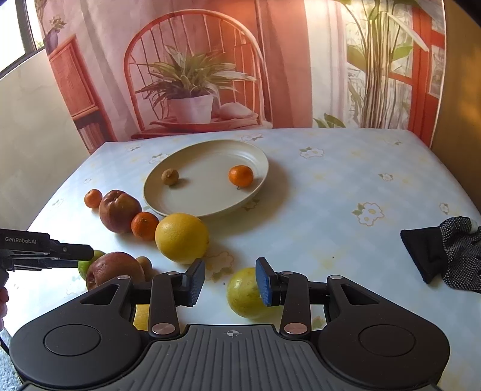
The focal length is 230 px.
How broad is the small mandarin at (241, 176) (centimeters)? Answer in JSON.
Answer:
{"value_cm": 3.6}
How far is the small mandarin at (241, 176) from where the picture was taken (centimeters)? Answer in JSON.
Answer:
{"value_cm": 30.9}
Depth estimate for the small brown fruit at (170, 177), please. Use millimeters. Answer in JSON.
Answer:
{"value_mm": 348}
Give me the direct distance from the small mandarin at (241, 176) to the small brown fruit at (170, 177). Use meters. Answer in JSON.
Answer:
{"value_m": 0.117}
